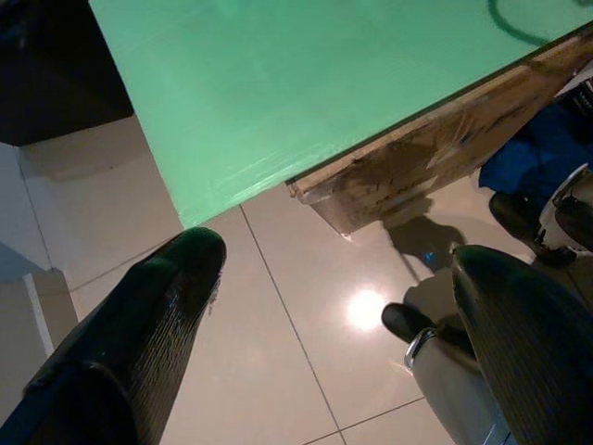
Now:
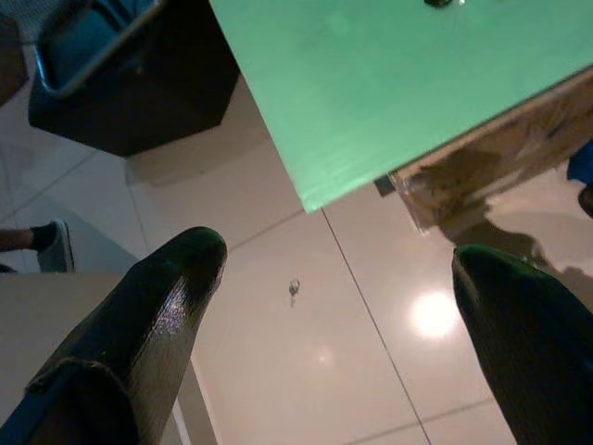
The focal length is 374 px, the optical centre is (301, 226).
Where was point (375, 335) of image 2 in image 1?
[296, 342]
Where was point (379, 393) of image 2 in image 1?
[299, 403]
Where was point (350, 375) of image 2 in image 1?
[270, 385]
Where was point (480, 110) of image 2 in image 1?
[380, 117]
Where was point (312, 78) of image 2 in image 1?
[196, 69]
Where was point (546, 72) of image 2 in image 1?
[448, 79]
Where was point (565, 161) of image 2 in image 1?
[477, 169]
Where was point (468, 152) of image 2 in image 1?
[375, 160]
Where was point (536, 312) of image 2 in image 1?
on the gripper
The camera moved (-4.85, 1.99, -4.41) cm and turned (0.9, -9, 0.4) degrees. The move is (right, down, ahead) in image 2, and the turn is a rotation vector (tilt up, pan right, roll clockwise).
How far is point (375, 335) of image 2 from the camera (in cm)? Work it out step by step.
In image 1: (296, 342)
Lens distortion: small
With the camera's turn undone = (296, 342) rotated by (-0.9, 9, -0.4) degrees = (356, 350)
Disparity in x = 356 - 375 = -19 px
Pixels from centre = 356 - 301 = 55 px
Depth = (focal length * move right - pixels from centre * move ahead) / disparity = (374 * (-4.85) - 55 * (-4.41)) / (-19) = (-1813.9 - (-242.55)) / (-19) = -1571.35 / (-19) = 82.7 cm
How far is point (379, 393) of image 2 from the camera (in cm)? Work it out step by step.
In image 1: (299, 403)
Lens distortion: small
With the camera's turn undone = (299, 403) rotated by (-0.9, 9, -0.4) degrees = (360, 412)
Disparity in x = 360 - 379 = -19 px
Pixels from centre = 360 - 301 = 59 px
Depth = (focal length * move right - pixels from centre * move ahead) / disparity = (374 * (-4.85) - 59 * (-4.41)) / (-19) = (-1813.9 - (-260.19)) / (-19) = -1553.71 / (-19) = 81.8 cm
